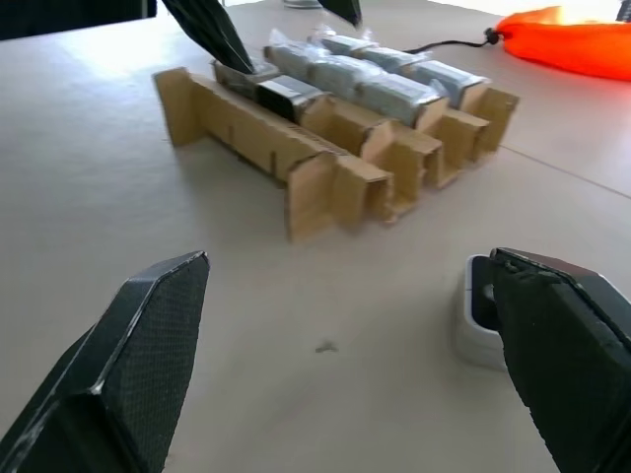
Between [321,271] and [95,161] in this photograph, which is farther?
[95,161]

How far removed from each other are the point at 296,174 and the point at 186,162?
119mm

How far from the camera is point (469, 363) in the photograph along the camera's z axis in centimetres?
14.8

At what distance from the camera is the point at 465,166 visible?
0.262 metres

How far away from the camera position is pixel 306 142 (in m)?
0.207

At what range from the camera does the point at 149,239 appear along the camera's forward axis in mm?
201

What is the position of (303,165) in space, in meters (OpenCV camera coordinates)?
(-0.004, -0.030, 0.174)

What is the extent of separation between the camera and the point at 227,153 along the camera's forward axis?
27.3cm

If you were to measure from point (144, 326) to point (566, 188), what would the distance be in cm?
25.8

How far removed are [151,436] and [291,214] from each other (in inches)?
5.26

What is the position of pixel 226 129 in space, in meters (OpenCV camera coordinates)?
(-0.056, -0.068, 0.255)

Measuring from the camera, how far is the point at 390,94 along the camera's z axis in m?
0.231

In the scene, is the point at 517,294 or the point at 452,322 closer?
the point at 517,294

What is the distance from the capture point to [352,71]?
0.249m

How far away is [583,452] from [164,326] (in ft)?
0.246

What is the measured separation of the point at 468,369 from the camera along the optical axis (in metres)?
0.146

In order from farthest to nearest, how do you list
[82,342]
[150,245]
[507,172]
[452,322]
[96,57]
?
[96,57], [507,172], [150,245], [452,322], [82,342]

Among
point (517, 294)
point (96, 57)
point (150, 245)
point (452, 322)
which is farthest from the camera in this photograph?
point (96, 57)

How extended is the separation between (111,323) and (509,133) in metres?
0.308

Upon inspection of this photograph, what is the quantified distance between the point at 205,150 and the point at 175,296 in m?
0.213

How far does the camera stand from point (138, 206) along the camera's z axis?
0.224m

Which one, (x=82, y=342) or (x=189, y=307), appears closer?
(x=82, y=342)

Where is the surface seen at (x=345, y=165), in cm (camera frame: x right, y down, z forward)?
(1.6, -3.3, 18.8)
